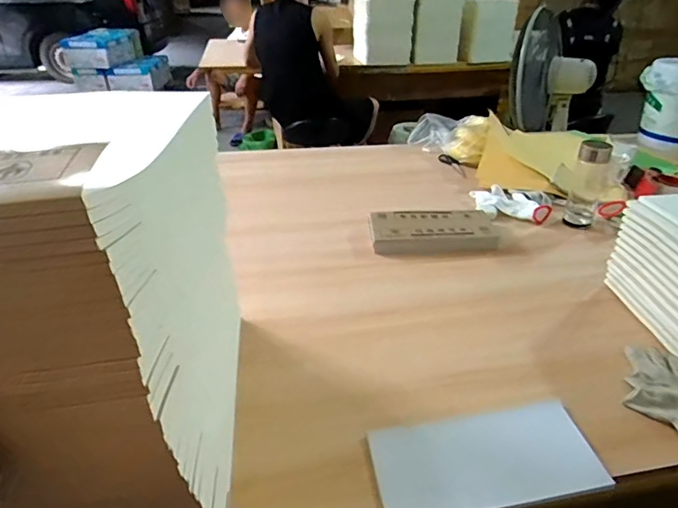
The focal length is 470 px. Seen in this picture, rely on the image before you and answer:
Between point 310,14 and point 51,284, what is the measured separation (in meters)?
2.319

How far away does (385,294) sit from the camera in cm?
80.9

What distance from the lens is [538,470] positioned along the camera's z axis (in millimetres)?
530

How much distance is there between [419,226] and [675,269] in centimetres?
46.8

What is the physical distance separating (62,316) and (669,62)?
1775 mm

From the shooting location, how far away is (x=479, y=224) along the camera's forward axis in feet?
3.213

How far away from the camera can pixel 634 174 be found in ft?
3.843

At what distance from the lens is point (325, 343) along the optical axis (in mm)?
722

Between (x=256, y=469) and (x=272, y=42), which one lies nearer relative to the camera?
(x=256, y=469)

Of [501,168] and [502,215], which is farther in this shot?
[501,168]

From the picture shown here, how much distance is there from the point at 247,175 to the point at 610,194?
964mm

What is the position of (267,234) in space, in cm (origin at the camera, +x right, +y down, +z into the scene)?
(-15.7, -4.5, 106.6)

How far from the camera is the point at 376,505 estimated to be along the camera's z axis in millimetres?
501

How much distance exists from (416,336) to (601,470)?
30.7cm

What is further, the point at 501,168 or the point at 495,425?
the point at 501,168

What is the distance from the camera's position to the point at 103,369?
31.7cm

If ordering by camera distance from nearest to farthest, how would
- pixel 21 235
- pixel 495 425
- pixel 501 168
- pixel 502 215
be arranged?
pixel 21 235
pixel 495 425
pixel 502 215
pixel 501 168

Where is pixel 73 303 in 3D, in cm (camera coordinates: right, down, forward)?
(-15.7, 2.9, 29.4)

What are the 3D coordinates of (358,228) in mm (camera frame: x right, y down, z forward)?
(45, -56, 1030)

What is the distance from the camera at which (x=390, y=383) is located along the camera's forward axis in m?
0.649

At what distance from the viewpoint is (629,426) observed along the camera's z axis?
57.2 cm

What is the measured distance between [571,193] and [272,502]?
0.963m

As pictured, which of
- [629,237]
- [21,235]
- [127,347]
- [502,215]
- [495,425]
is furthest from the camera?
[502,215]
